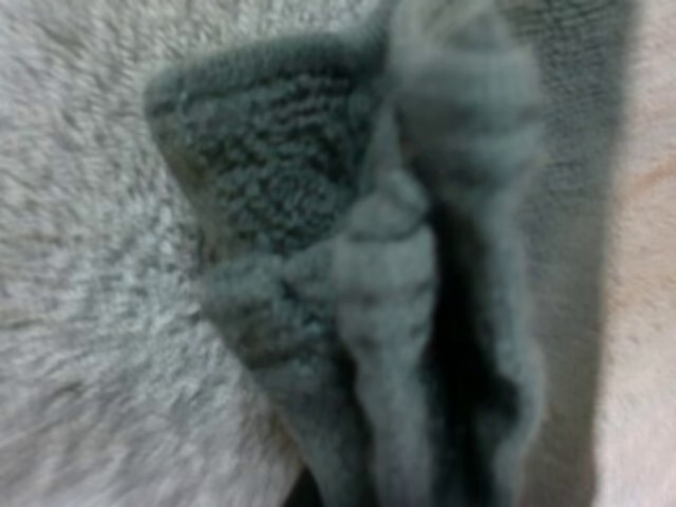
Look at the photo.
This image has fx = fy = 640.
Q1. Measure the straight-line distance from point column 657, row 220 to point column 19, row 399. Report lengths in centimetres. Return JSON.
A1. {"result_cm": 21.7}

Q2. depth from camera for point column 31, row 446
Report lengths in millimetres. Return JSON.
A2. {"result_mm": 110}

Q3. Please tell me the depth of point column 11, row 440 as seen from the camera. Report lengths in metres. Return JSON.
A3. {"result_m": 0.108}

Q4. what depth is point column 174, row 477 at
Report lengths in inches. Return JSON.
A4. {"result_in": 5.2}

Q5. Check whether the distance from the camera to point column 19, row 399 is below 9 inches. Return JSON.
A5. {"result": true}

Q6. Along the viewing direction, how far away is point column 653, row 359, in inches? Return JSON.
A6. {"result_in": 11.0}

